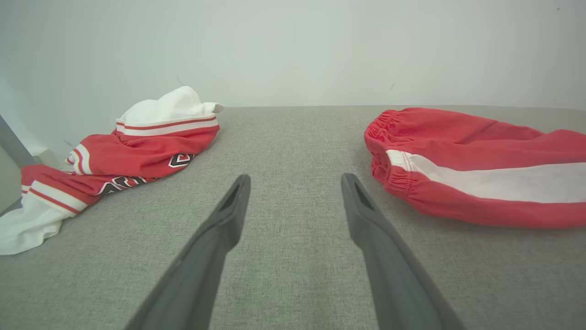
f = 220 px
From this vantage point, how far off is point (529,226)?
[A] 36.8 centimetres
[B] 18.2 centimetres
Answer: [B] 18.2 centimetres
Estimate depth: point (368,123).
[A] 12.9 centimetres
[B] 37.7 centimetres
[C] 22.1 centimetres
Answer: [B] 37.7 centimetres
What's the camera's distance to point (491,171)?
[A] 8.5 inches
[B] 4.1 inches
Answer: [A] 8.5 inches
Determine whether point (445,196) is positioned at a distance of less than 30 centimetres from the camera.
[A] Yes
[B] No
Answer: [A] Yes
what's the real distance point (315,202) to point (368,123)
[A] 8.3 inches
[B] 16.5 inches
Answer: [A] 8.3 inches
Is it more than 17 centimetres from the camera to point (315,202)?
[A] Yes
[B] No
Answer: [A] Yes
